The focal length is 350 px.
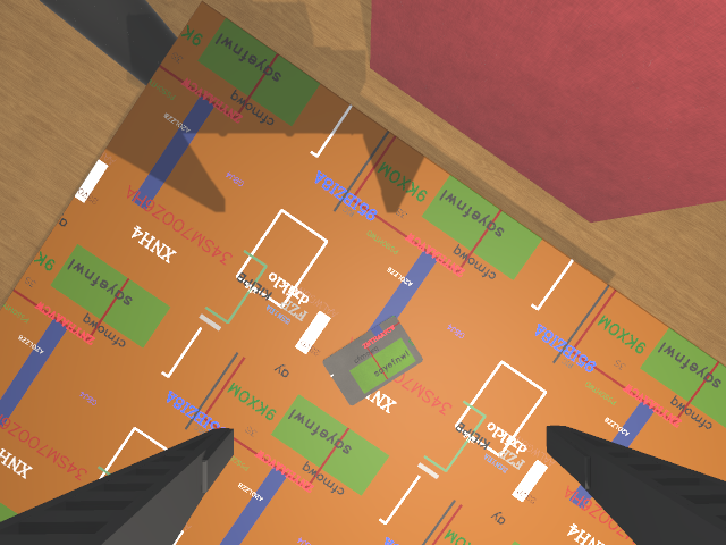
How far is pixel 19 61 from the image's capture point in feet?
3.06

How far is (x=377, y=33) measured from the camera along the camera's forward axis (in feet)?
2.53

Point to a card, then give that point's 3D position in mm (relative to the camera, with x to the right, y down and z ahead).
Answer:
(372,360), at (10, 87, 341)

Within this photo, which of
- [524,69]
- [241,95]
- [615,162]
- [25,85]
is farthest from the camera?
[25,85]

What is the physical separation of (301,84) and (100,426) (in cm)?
39.2

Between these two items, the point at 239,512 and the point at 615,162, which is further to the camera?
the point at 615,162

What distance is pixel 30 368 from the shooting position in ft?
1.13

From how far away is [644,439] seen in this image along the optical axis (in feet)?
1.13

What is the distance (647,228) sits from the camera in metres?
0.94

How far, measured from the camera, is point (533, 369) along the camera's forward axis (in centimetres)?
34.2

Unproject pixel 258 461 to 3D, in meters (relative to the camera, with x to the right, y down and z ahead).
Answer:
(-0.105, 0.189, 0.346)

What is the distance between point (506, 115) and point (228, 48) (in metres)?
0.62

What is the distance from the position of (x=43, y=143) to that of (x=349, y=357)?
1.13 m

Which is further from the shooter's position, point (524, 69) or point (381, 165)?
point (524, 69)

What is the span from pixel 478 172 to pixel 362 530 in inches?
33.55

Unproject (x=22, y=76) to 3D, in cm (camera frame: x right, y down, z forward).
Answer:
(-91.9, -52.8, 93.2)

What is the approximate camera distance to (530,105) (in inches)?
26.56

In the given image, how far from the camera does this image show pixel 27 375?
0.34m
